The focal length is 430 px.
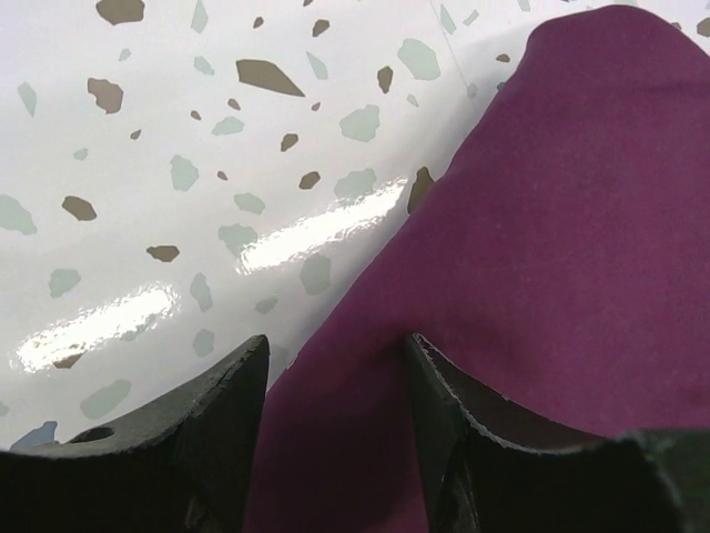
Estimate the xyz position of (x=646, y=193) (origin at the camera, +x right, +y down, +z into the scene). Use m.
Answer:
(0.113, -0.030, 0.170)

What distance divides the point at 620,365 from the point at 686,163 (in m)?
0.09

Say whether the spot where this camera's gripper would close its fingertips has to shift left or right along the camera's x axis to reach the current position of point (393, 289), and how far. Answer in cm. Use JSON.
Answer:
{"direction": "right", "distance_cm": 2.0}

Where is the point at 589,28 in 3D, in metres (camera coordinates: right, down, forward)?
(0.093, -0.099, 0.175)

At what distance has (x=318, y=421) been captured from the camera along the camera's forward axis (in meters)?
0.16

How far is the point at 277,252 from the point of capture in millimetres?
196

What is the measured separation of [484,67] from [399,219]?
93 millimetres

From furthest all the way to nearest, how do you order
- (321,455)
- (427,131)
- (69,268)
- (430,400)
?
(427,131) > (69,268) > (321,455) > (430,400)

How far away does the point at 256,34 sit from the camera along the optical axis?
7.79 inches

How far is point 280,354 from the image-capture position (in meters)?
0.20

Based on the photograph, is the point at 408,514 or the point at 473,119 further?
the point at 473,119

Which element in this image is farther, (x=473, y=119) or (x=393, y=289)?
(x=473, y=119)

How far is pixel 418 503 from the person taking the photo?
6.32 inches

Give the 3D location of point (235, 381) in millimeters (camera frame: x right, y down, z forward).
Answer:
(-31, 27, 104)

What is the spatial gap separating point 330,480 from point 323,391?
3.3cm

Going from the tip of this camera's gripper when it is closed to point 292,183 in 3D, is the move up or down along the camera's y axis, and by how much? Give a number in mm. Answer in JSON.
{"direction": "up", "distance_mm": 64}

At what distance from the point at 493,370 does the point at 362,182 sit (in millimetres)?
103

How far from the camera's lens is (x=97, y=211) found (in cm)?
18.0

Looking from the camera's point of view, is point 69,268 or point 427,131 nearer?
point 69,268

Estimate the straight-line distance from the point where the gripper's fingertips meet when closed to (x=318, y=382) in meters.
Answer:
0.02

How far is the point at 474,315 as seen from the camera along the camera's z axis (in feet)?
0.53

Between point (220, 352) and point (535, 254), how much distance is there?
0.14 meters

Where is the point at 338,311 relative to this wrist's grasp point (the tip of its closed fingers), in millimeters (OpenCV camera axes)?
(-1, -9, 18)

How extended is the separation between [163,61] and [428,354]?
6.72 inches

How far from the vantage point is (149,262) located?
18.4 cm

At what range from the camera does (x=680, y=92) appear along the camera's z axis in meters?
0.17

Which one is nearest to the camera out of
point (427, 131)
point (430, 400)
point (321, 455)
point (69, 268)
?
point (430, 400)
